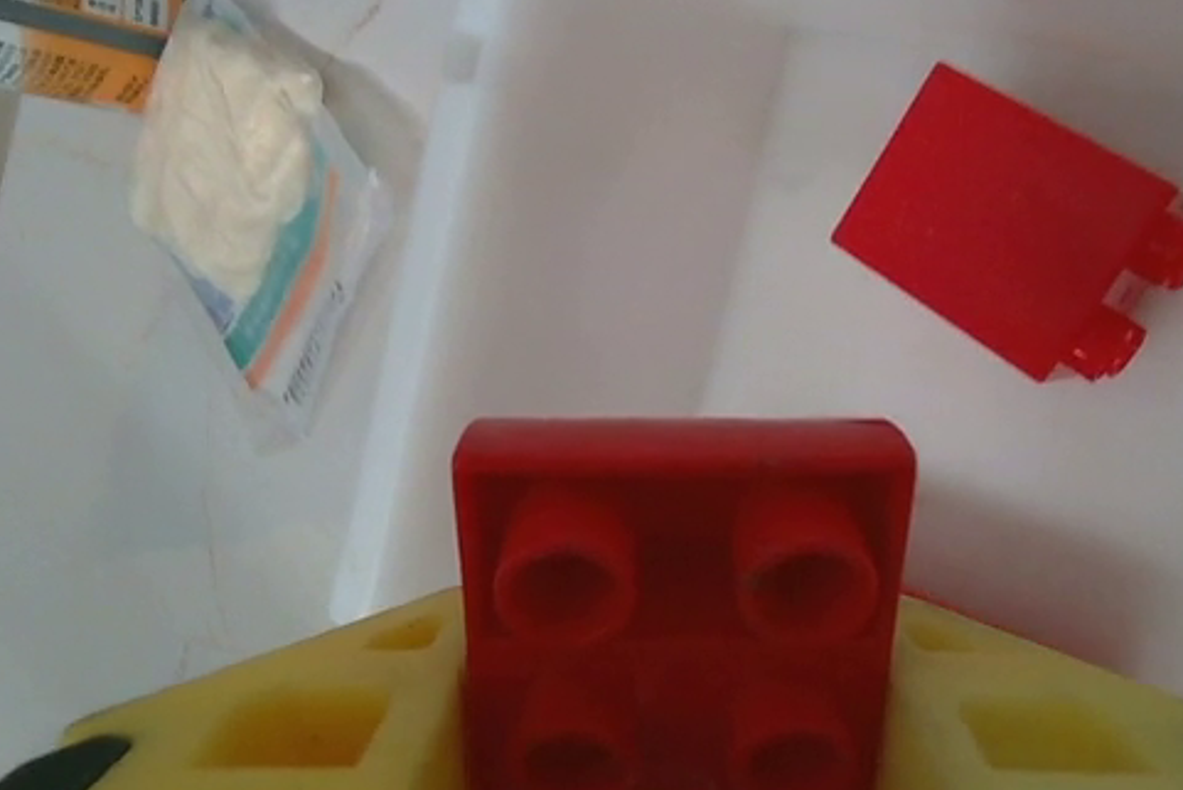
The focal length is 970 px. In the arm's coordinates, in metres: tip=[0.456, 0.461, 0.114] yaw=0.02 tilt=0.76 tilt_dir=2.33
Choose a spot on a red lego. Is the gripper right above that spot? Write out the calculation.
Red lego: pixel (682, 584)
Where the gripper would land: (673, 636)
Error right in the picture: about 0.013 m
Error up in the picture: about 0.011 m
Picture right, in the arm's axes = (cos(yaw), sin(yaw)) = (cos(0.02), sin(0.02)) = (1.000, 0.020)
Picture up, in the arm's axes = (-sin(yaw), cos(yaw)) = (-0.020, 1.000)
Move = error right * picture right + error up * picture up = 0.013 * (1.000, 0.020) + 0.011 * (-0.020, 1.000) = (0.013, 0.011) m
Goal = tip + move = (0.456, 0.461) + (0.013, 0.011) = (0.469, 0.472) m
Distance to move = sqrt(0.013^2 + 0.011^2) = 0.017 m
Lined up (within 0.02 m)? 0.017 < 0.02, so yes
